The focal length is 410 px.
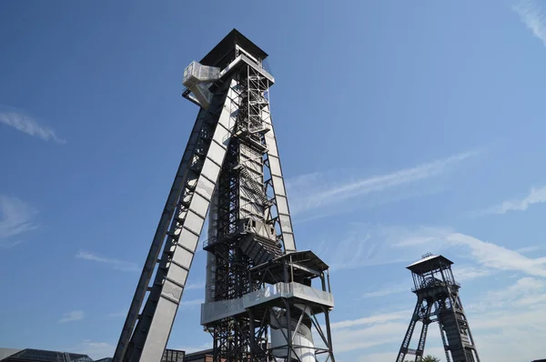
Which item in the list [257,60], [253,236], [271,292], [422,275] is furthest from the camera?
[422,275]

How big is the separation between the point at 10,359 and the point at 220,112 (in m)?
40.9

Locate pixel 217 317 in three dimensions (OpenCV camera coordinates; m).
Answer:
(-3.92, 9.75, 29.27)

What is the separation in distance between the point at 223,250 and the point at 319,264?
8721mm

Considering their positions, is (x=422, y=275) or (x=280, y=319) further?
(x=422, y=275)

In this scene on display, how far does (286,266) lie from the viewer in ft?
86.5

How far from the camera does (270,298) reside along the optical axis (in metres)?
25.2

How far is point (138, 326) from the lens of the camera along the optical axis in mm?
25203

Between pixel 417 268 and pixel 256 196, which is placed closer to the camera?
pixel 256 196

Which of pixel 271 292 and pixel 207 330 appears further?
pixel 207 330

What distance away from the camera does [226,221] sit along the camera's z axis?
34.1 metres

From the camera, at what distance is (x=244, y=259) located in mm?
31703

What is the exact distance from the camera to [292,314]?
26.1 metres

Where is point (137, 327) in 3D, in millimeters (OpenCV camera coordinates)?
(-8267, 8991, 25156)

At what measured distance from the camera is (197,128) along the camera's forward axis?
34.8m

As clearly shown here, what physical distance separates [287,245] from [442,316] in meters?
30.7

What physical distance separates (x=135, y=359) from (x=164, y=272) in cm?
549

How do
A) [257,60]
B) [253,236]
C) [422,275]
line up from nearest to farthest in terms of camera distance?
[253,236], [257,60], [422,275]

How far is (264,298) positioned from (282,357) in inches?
143

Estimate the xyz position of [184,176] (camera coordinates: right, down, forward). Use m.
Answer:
(-6.73, -0.31, 31.19)

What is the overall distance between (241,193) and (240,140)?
505cm

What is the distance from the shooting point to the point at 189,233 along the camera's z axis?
27250 millimetres

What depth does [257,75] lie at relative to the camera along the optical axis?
37531 millimetres
